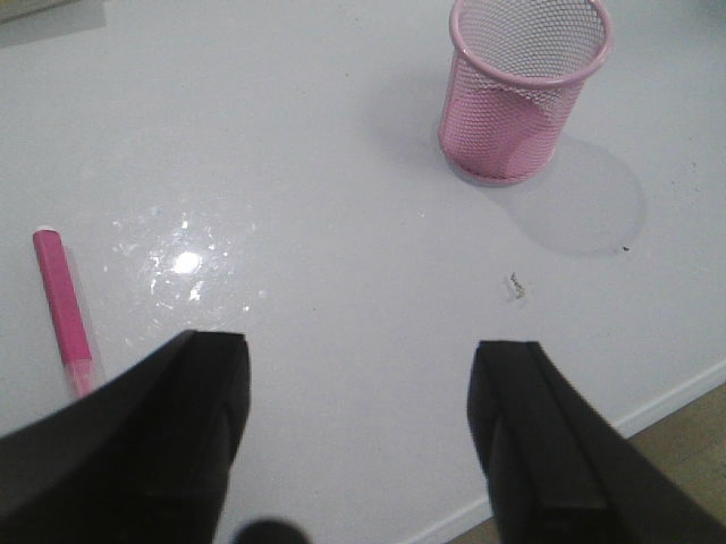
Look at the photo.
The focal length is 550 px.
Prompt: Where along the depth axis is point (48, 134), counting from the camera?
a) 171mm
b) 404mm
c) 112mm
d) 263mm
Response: b) 404mm

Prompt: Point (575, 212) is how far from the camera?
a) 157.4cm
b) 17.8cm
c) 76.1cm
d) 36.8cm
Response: d) 36.8cm

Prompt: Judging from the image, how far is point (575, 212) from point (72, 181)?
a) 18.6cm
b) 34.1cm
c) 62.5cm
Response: b) 34.1cm

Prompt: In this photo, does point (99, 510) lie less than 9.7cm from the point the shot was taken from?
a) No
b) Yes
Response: b) Yes

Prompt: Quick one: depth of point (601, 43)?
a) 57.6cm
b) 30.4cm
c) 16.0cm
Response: b) 30.4cm

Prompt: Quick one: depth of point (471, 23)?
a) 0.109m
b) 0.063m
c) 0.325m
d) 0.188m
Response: c) 0.325m

